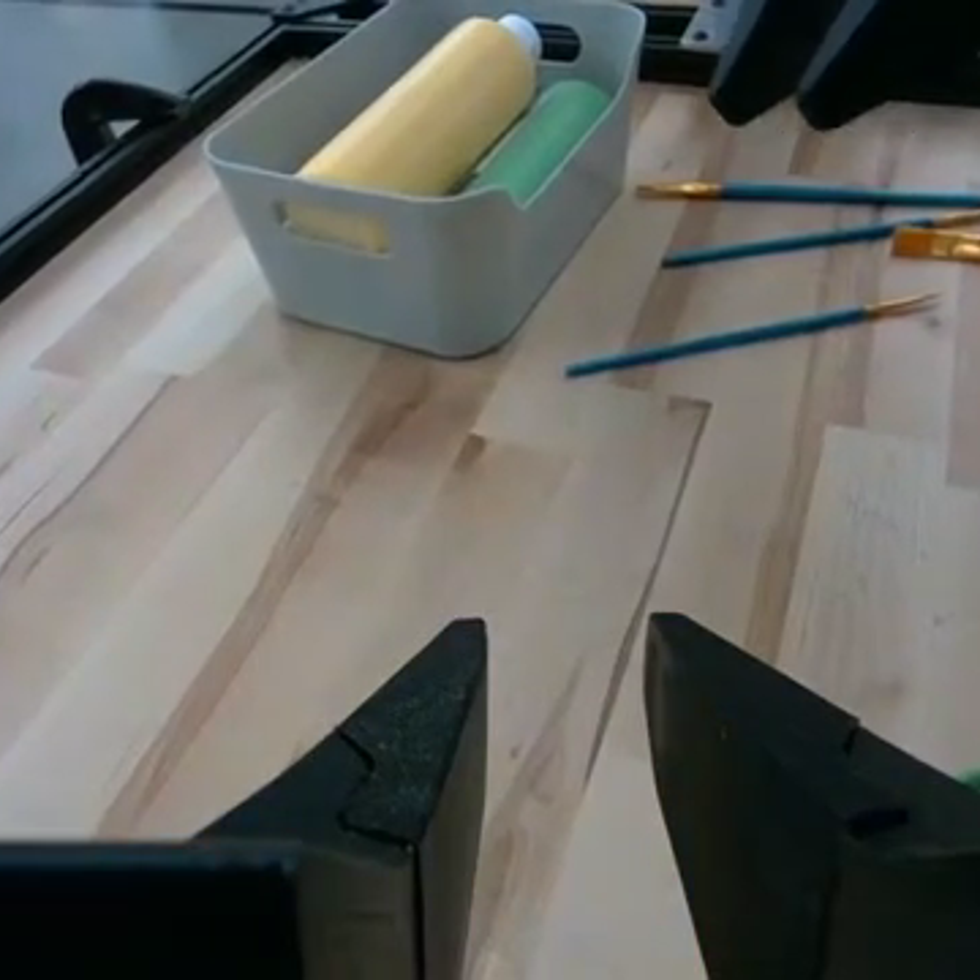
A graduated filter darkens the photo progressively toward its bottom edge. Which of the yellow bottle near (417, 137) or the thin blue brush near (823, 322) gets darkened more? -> the thin blue brush
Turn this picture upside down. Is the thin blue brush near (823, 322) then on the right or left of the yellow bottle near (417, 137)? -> left
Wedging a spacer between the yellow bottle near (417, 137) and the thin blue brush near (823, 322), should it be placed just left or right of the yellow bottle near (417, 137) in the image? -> right
